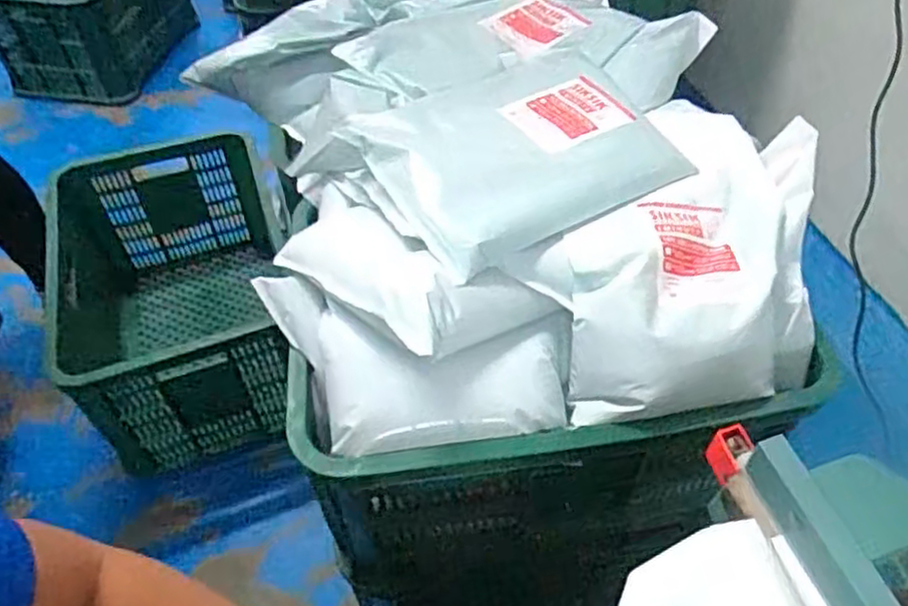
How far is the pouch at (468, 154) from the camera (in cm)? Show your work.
Edge pixels: (291, 167), (694, 172)
Physical size ≈ 43.8 cm
Size in pixels = √((694 − 291)² + (172 − 167)²) = 403 px
Focal length ≈ 690 px
Distance from the camera = focal length × physical size / size in pixels = 690 × 43.8 / 403 = 75.0 cm
